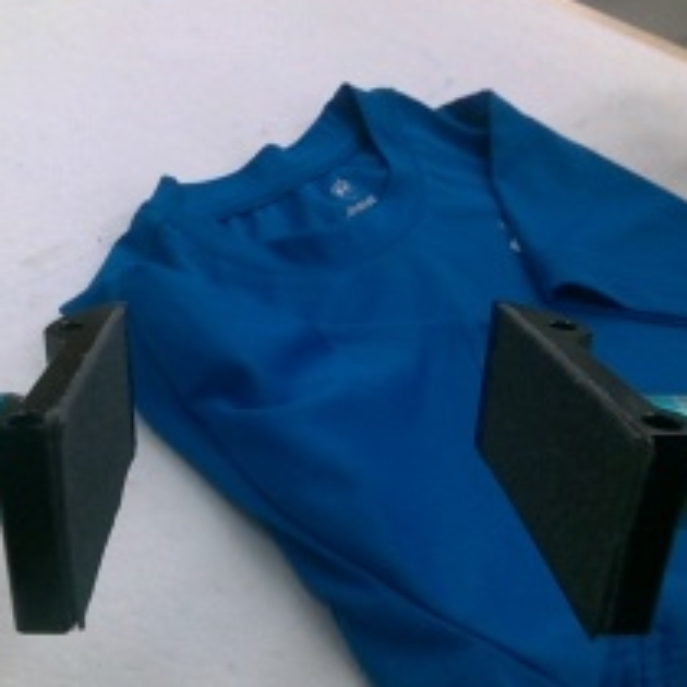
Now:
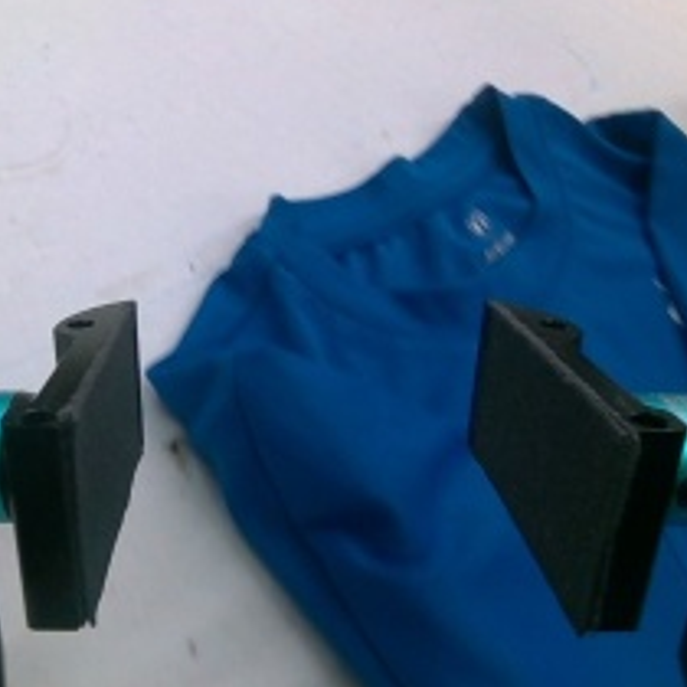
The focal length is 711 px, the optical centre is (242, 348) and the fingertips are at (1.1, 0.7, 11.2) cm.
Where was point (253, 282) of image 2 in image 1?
[147, 241]
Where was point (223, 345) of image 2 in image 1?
[122, 286]
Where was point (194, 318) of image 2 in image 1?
[99, 272]
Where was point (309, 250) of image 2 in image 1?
[194, 214]
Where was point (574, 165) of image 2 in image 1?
[425, 140]
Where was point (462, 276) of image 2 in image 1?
[326, 224]
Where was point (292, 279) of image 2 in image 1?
[178, 235]
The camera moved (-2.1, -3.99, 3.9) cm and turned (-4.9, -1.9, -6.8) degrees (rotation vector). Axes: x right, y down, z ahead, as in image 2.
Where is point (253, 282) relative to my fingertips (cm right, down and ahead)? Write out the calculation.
Same point in image 1: (147, 241)
Lens distortion: small
Corrected for the turn = (147, 241) rotated by (4.9, 1.9, 6.8) degrees = (187, 169)
Shift in y = 169 - 282 = -113 px
Pixels from centre = 169 - 348 = -179 px
Depth = (focal length × move down - pixels from centre × move ahead) / shift = (711 × (-3.99) - (-179) × 3.9) / (-113) = (-2836.89 - (-698.1)) / (-113) = -2138.79 / (-113) = 18.9 cm
Right of the camera = (x - centre x) × depth / focal length = (253 - 242) × 18.9 / 711 = 0.3 cm
Down from the camera = (y - centre y) × depth / focal length = (282 - 348) × 18.9 / 711 = -1.8 cm
Offset = (right, down, depth) - fingertips = (0.3, -1.8, 18.9) - (1.1, 0.7, 11.2) = (-0.8, -2.5, 7.7) cm
Would closing now pinch that exact spot? no
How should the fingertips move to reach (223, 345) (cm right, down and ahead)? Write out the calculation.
Same point in image 1: (122, 286)
Lens distortion: small
Corrected for the turn = (122, 286) rotated by (4.9, 1.9, 6.8) degrees = (157, 212)
Shift in y = 212 - 345 = -133 px
Pixels from centre = 212 - 348 = -136 px
Depth = (focal length × move down - pixels from centre × move ahead) / shift = (711 × (-3.99) - (-136) × 3.9) / (-133) = (-2836.89 - (-530.4)) / (-133) = -2306.49 / (-133) = 17.3 cm
Right of the camera = (x - centre x) × depth / focal length = (223 - 242) × 17.3 / 711 = -0.5 cm
Down from the camera = (y - centre y) × depth / focal length = (345 - 348) × 17.3 / 711 = -0.1 cm
Offset = (right, down, depth) - fingertips = (-0.5, -0.1, 17.3) - (1.1, 0.7, 11.2) = (-1.6, -0.8, 6.1) cm
Would closing now pinch that exact spot? no
